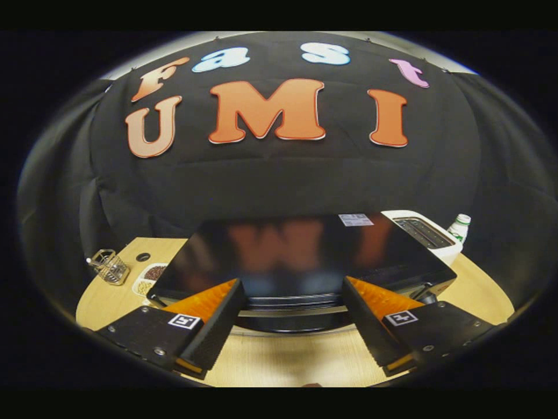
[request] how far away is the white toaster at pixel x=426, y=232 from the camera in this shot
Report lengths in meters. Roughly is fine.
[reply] 0.30 meters
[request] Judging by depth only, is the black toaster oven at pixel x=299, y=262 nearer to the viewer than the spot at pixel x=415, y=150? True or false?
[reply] True
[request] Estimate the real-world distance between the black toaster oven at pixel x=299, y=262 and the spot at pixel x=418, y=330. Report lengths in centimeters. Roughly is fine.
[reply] 16 centimeters
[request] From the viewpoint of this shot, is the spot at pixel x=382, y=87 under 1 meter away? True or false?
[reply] True
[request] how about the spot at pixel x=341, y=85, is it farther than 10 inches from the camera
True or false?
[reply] True
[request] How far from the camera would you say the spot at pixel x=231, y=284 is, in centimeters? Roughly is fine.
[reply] 14 centimeters
